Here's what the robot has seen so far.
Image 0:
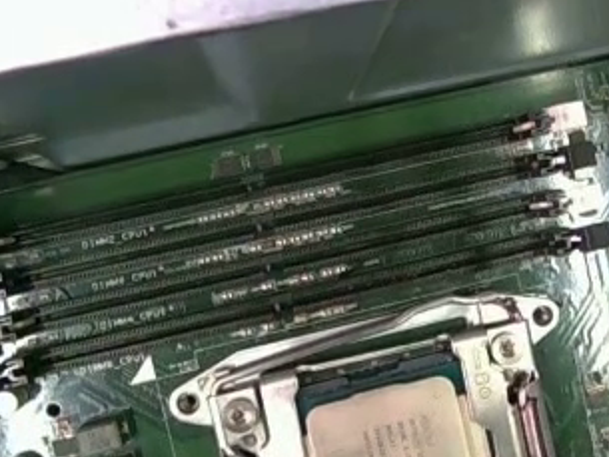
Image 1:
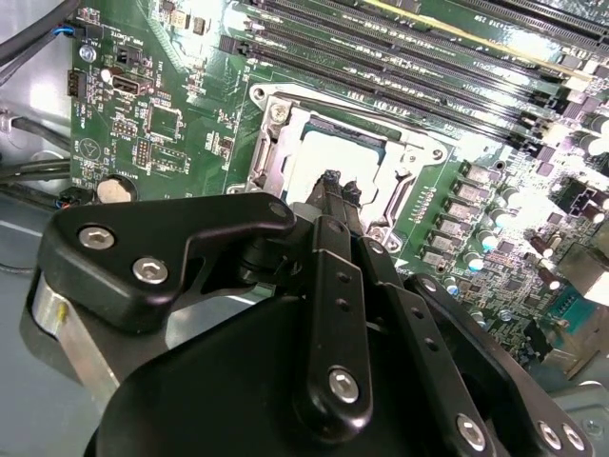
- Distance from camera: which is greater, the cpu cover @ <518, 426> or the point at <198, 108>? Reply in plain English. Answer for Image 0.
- The cpu cover @ <518, 426>, I'd say.
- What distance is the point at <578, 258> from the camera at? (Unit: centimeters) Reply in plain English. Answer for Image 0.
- Estimated at 20.5 cm.
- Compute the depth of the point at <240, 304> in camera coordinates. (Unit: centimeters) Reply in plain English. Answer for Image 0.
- Maybe 20.3 cm.
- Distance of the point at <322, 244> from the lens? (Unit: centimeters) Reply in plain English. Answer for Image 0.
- Depth: 20.2 cm.
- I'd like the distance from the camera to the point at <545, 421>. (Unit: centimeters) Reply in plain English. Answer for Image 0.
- 20.1 cm, roughly.
